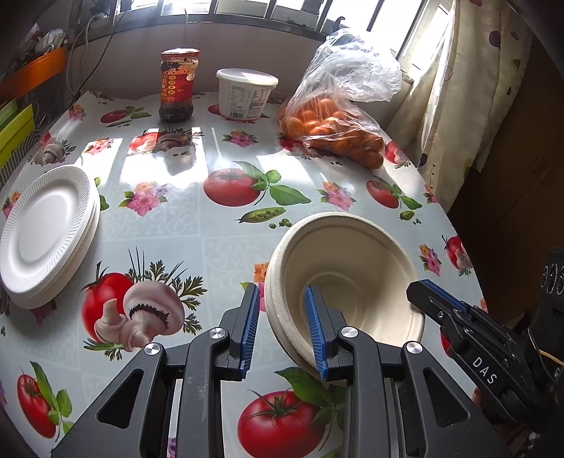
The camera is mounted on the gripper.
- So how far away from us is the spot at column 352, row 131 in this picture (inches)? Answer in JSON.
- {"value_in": 12.9}
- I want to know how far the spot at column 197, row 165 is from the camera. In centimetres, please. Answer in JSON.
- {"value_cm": 26.0}
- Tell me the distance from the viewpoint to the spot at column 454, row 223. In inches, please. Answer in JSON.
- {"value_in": 30.5}
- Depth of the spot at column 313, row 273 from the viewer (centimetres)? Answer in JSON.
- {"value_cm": 17.8}
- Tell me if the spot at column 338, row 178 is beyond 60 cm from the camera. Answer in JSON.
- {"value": false}
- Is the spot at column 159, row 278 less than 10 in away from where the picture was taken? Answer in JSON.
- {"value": true}
